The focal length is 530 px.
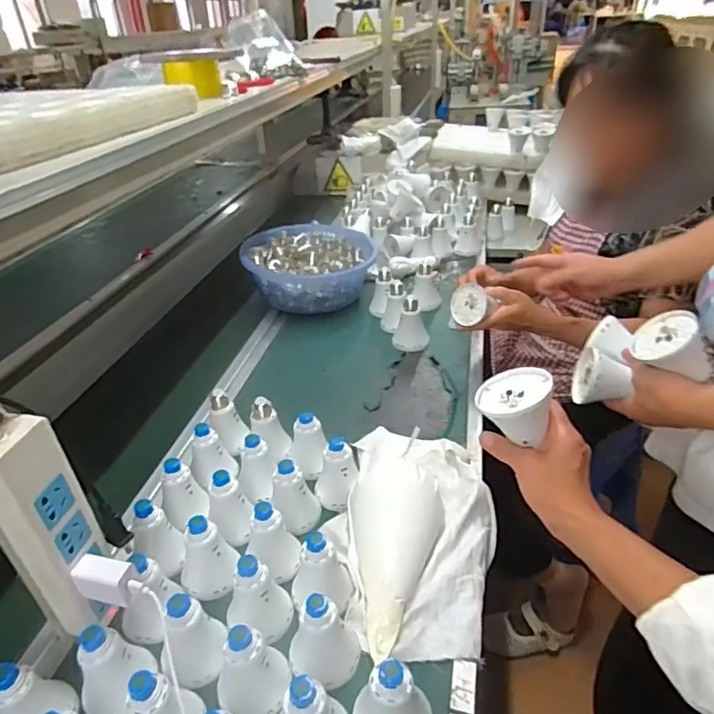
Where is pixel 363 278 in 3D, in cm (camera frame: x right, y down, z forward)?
(1.1, -15.8, 108.8)

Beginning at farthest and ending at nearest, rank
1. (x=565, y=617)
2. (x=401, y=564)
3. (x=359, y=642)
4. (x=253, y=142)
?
(x=253, y=142), (x=565, y=617), (x=401, y=564), (x=359, y=642)

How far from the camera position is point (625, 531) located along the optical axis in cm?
39.7

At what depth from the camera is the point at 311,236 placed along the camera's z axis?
1191 mm

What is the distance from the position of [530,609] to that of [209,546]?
3.163 ft

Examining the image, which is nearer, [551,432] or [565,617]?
[551,432]

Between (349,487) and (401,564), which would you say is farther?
(349,487)

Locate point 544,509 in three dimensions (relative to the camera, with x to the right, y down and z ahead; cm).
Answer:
(15.3, 12.5, 43.6)

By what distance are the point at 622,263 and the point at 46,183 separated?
721mm

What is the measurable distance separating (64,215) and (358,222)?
33.73 inches

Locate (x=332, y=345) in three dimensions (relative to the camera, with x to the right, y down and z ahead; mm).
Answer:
(-46, -21, 974)

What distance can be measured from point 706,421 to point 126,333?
0.906 m

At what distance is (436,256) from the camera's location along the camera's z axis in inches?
48.45

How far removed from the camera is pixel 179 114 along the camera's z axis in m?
0.714

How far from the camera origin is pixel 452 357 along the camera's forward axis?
0.908 meters

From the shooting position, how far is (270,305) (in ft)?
3.566

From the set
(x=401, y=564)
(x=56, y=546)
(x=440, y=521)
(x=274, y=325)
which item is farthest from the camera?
(x=274, y=325)

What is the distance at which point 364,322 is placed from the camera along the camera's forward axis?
1050 mm

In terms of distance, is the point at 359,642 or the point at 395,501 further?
the point at 395,501

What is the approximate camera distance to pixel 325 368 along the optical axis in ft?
2.935

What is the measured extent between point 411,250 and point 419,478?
0.755 metres

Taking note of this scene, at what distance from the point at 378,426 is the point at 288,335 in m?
0.341

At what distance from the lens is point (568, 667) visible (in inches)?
47.39
